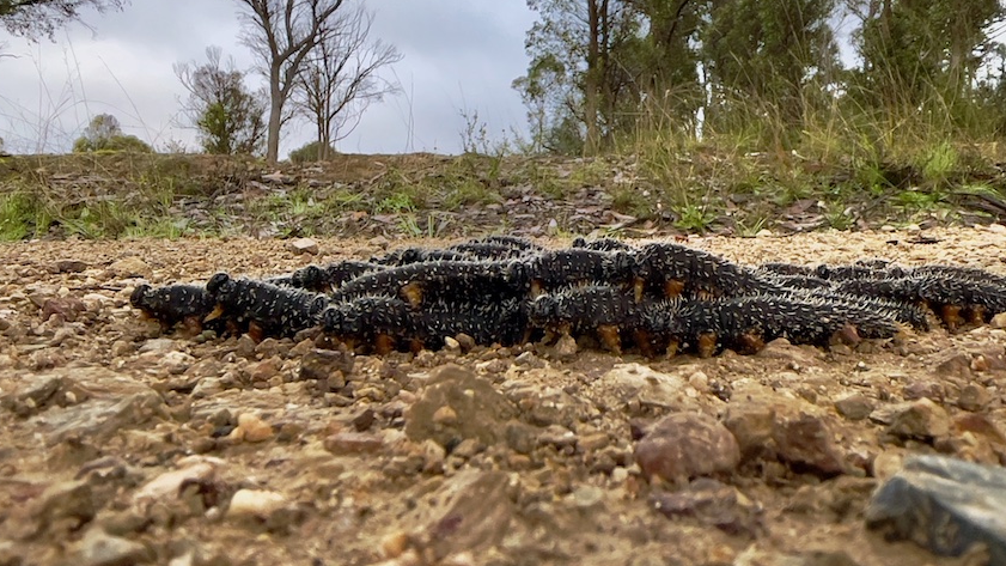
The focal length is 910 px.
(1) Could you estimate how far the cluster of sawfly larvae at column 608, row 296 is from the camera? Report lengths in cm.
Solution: Seen from the camera, the cluster of sawfly larvae at column 608, row 296 lies at a depth of 21.8 cm.
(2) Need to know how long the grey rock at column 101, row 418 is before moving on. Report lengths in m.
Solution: Based on the photo, the length of the grey rock at column 101, row 418 is estimated at 0.023 m.
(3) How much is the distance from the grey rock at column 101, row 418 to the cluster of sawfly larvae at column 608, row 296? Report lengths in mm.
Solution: As the crow flies, the grey rock at column 101, row 418 to the cluster of sawfly larvae at column 608, row 296 is 111 mm.
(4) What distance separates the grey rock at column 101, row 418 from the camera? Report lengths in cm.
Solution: The grey rock at column 101, row 418 has a depth from the camera of 17.0 cm.
